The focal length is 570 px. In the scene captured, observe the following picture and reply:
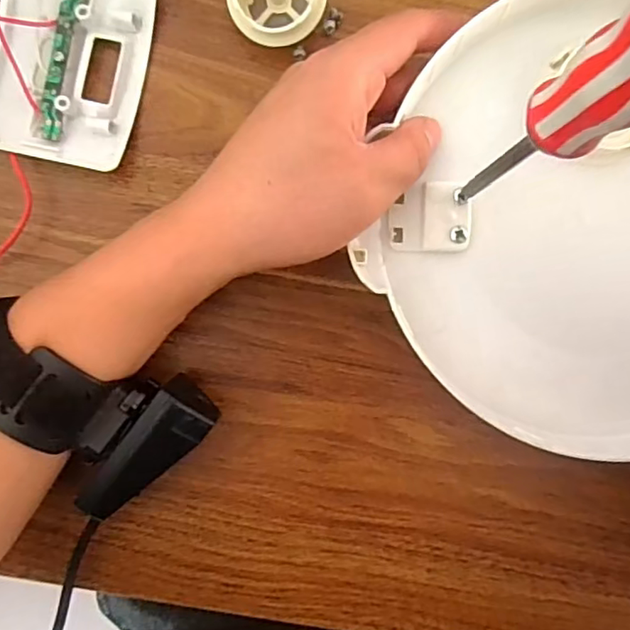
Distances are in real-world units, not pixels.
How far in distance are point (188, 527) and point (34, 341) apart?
0.129 meters

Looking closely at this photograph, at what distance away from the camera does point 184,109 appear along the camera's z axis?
0.286m

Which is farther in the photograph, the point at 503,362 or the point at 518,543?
the point at 518,543

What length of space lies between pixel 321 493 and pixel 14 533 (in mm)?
144

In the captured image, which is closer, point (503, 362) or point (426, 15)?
point (426, 15)

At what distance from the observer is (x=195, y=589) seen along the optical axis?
0.954 feet

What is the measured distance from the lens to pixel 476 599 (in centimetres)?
29.8

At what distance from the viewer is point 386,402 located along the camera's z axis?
0.294m

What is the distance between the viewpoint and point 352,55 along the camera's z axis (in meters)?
0.221

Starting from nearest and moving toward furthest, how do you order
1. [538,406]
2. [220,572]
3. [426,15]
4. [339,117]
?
[339,117]
[426,15]
[538,406]
[220,572]

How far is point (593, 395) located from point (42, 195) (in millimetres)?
286

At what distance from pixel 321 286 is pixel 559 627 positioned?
0.217 meters

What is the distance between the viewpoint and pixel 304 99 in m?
0.214

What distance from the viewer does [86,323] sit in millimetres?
219

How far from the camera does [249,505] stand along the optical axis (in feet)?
0.958

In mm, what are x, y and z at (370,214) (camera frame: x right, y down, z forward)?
(22, -40, 222)

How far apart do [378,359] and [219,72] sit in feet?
0.553

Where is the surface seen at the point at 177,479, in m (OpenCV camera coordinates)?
(-0.070, 0.084, 0.291)

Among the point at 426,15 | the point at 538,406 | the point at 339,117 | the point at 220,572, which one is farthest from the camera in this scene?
the point at 220,572

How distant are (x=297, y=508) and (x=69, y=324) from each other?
0.490 ft

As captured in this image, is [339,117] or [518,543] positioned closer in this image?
[339,117]

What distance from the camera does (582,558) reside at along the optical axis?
0.300 metres

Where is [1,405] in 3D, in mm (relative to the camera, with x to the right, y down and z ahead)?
(-122, 35, 221)
